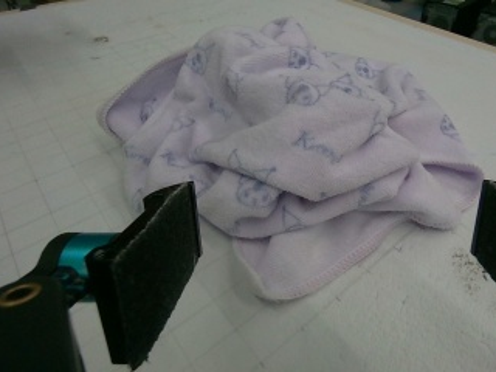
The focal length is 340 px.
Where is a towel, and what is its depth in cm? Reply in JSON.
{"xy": [298, 146], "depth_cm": 17.0}
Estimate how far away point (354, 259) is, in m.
0.18
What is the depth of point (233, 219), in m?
0.18
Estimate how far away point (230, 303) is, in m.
0.16
